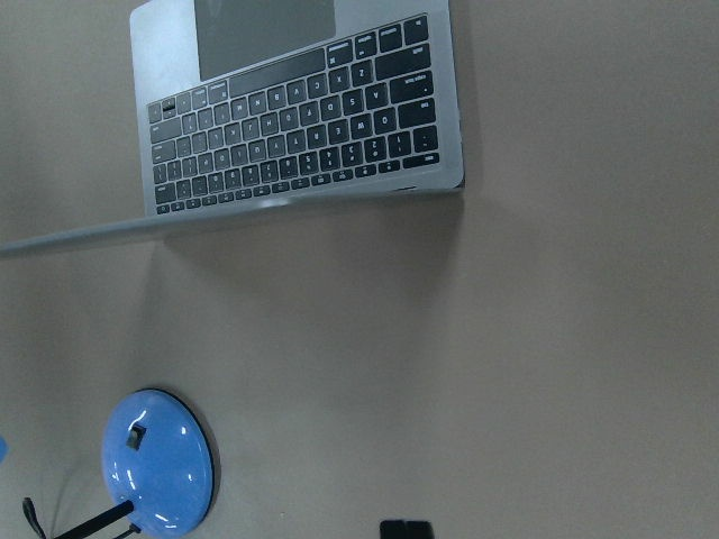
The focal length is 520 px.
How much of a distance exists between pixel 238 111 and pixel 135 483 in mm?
355

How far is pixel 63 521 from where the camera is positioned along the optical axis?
0.58 meters

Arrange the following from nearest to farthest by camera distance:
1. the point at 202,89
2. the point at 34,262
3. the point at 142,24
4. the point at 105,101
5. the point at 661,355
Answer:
the point at 661,355, the point at 202,89, the point at 142,24, the point at 105,101, the point at 34,262

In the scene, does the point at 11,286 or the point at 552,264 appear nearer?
the point at 552,264

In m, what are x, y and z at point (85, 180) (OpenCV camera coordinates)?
(-0.284, -0.091, 0.536)

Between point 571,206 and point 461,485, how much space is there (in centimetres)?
20.2

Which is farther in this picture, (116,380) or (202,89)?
(116,380)

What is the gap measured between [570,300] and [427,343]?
9.9 centimetres

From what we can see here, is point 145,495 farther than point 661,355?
Yes

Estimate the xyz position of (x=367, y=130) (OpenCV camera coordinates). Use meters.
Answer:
(0.005, -0.098, 0.370)

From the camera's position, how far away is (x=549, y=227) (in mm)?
324

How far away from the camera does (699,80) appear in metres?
0.28

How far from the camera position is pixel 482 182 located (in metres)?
0.34

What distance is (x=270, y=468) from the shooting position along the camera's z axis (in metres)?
0.44

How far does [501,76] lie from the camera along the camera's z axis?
13.18 inches

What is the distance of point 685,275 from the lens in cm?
29.1

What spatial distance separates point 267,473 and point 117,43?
429 mm

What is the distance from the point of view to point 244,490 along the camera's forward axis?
0.45m

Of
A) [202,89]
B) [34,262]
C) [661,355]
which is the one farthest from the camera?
[34,262]

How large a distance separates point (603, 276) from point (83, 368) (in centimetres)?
51.1

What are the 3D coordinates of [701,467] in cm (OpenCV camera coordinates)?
(19.2, 11.3, 29.1)

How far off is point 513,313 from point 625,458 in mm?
106

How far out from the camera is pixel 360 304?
390 millimetres
